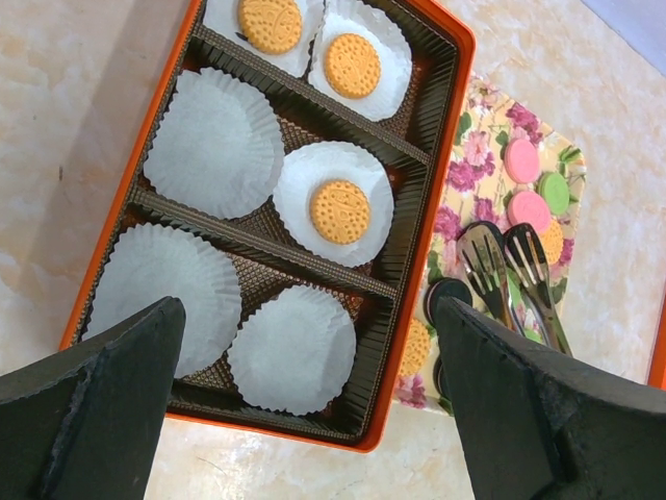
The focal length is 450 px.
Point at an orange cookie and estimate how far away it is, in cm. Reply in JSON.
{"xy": [351, 54], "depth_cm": 34.6}
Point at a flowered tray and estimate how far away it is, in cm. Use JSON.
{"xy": [497, 120], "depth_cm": 43.4}
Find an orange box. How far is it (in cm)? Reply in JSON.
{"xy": [439, 26], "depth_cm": 34.6}
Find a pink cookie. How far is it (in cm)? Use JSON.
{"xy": [529, 208], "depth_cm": 43.0}
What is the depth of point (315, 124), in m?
0.321
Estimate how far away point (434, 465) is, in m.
0.386
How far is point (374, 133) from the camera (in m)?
0.316
